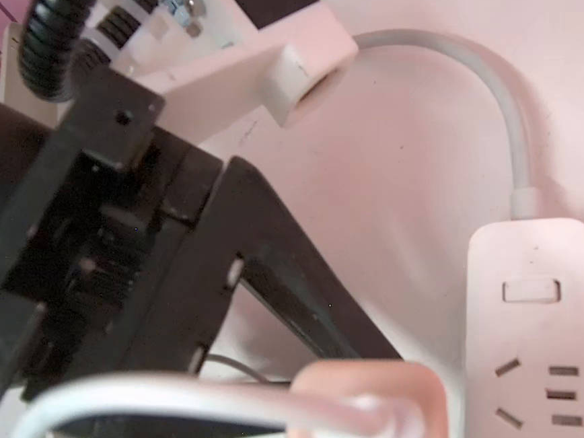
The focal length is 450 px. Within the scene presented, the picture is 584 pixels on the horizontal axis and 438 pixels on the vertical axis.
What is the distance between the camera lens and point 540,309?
0.411 feet

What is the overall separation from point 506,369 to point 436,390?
7.0 centimetres

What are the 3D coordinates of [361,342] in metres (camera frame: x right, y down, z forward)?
(0.021, 0.034, 0.131)

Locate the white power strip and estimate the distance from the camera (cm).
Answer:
(544, 421), 11.0 cm

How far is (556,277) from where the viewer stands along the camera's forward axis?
128 mm

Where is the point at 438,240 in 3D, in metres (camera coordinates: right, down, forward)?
(0.061, 0.009, 0.181)

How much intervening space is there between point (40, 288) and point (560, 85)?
0.672ft

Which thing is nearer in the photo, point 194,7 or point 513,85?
point 194,7

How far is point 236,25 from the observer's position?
0.510 feet

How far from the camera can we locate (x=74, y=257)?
112mm

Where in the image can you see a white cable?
(138,399)

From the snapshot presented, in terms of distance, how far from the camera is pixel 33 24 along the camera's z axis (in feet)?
0.39

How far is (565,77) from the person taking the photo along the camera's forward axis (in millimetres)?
192

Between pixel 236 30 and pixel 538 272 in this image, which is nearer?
pixel 538 272

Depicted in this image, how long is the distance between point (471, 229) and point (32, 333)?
14.8 centimetres

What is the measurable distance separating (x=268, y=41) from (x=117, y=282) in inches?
3.41

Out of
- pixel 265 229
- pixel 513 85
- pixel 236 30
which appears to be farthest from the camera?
pixel 513 85

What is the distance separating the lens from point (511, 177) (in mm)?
180

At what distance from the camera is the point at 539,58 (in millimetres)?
204
